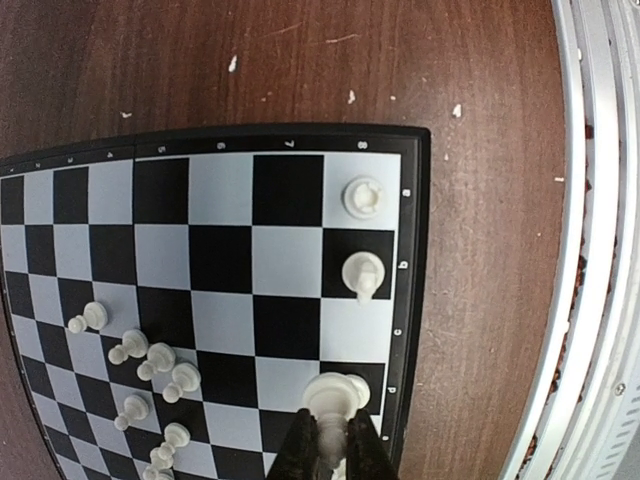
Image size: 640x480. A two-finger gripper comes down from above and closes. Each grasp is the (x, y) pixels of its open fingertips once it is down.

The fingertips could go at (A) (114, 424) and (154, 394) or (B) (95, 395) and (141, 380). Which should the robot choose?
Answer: A

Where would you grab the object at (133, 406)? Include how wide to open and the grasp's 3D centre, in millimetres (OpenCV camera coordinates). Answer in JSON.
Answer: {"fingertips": [[127, 388], [141, 431]], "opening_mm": 31, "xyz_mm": [-114, 94, 161]}

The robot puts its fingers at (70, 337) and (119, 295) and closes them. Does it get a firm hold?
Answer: Yes

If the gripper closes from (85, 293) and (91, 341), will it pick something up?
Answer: Yes

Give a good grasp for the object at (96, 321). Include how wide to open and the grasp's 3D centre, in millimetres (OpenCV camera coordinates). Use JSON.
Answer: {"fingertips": [[82, 290], [107, 344]], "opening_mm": 33, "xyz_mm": [-129, 37, 152]}

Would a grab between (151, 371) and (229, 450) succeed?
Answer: No

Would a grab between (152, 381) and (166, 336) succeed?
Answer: Yes

